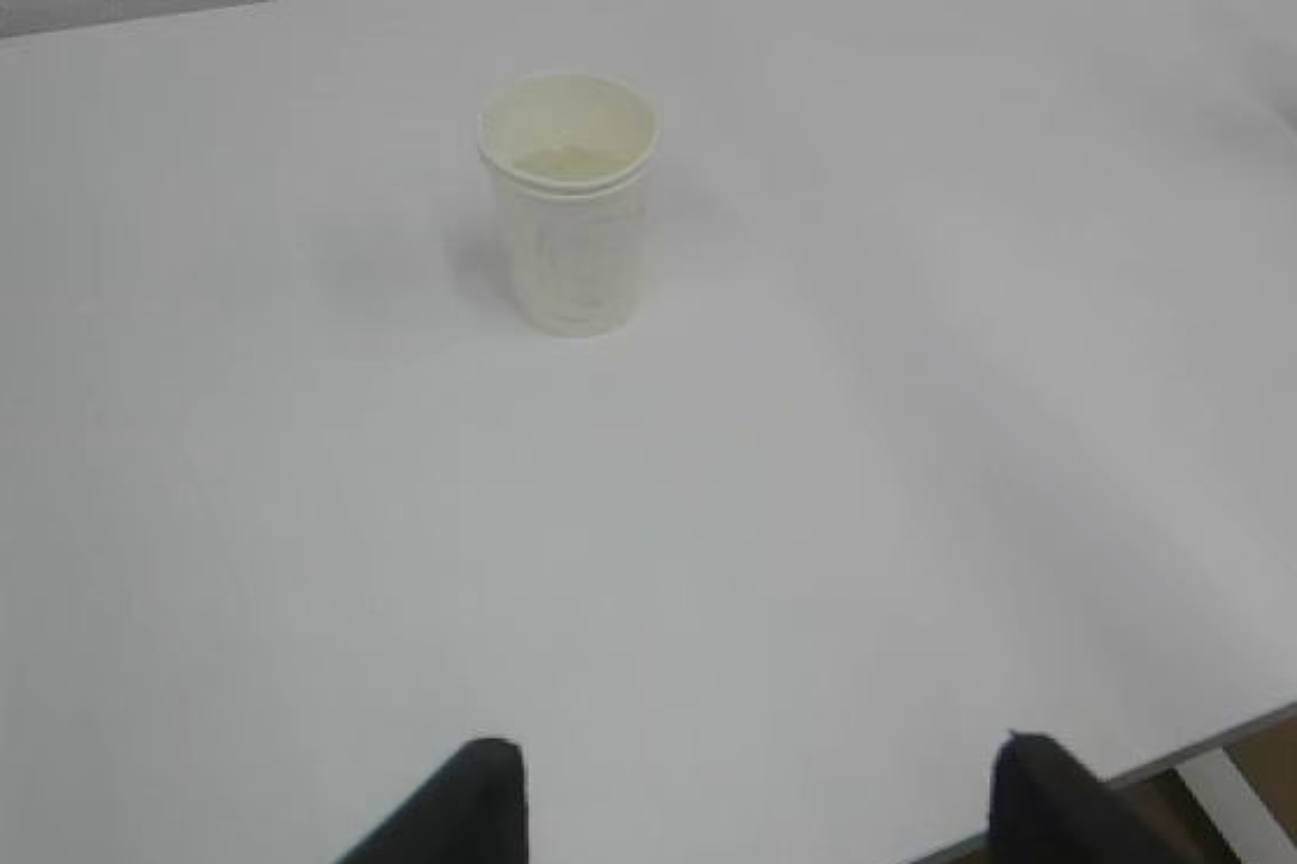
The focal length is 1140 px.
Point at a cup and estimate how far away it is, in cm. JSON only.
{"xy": [571, 203], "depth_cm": 43.3}
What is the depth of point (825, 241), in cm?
55.4
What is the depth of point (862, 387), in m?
0.497
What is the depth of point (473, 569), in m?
0.425
